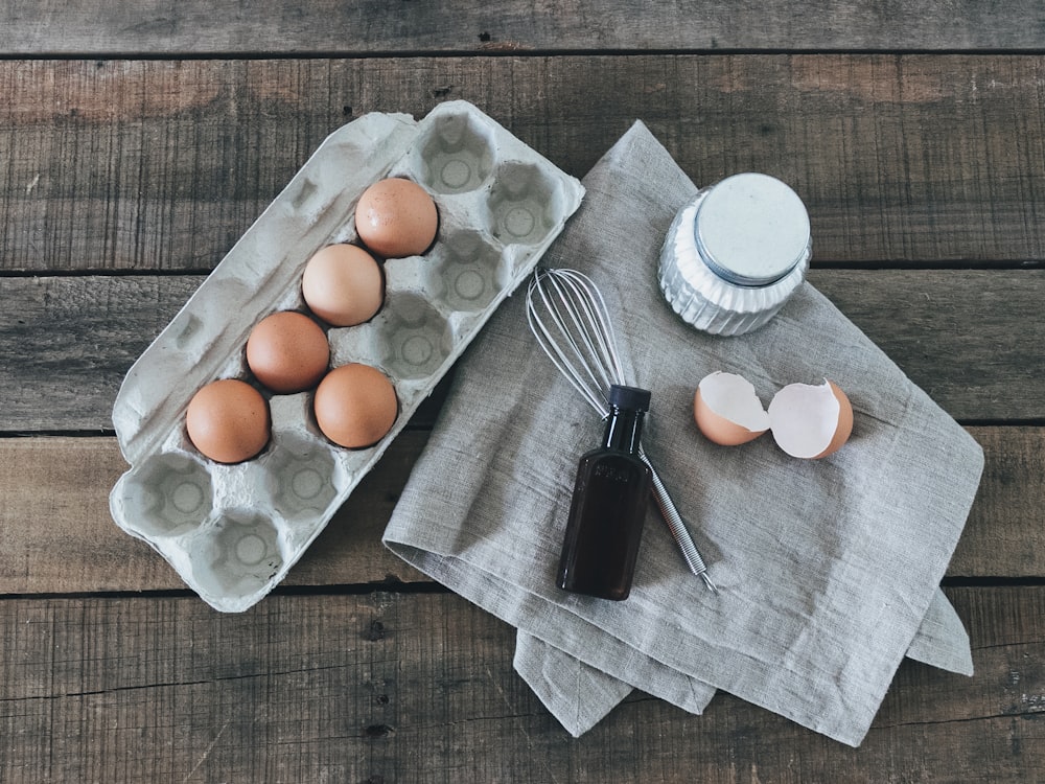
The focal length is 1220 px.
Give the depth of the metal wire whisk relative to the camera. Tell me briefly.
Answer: Roughly 68.1 cm.
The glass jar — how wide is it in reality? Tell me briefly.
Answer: I'd say 7.2 cm.
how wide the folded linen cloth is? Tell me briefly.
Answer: Something like 32.6 cm.
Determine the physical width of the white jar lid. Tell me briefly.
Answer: Close to 5.9 cm.
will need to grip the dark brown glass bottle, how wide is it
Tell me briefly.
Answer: 3.9 cm wide.
